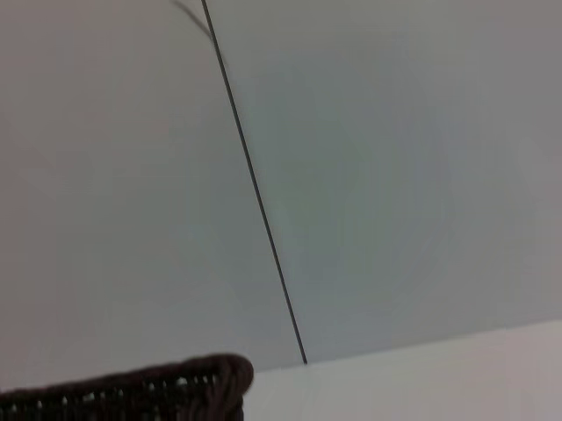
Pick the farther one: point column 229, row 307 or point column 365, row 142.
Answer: point column 229, row 307
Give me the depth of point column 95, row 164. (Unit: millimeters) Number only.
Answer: 548
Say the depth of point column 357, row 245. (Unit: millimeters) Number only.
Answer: 537
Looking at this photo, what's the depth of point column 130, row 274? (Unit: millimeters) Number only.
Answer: 586
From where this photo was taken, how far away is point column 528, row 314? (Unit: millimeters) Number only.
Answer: 528
